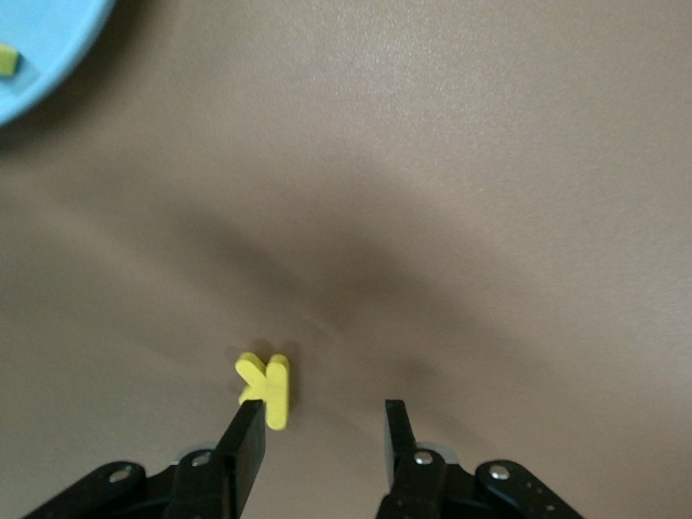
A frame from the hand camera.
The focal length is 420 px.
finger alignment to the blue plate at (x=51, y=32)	left: 9.3 cm, then up: 14.4 cm
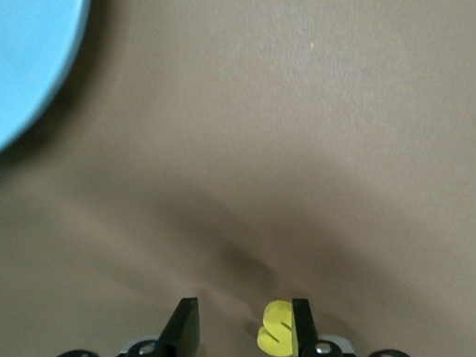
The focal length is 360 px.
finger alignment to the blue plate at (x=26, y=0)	left: 9.8 cm, then up: 14.4 cm
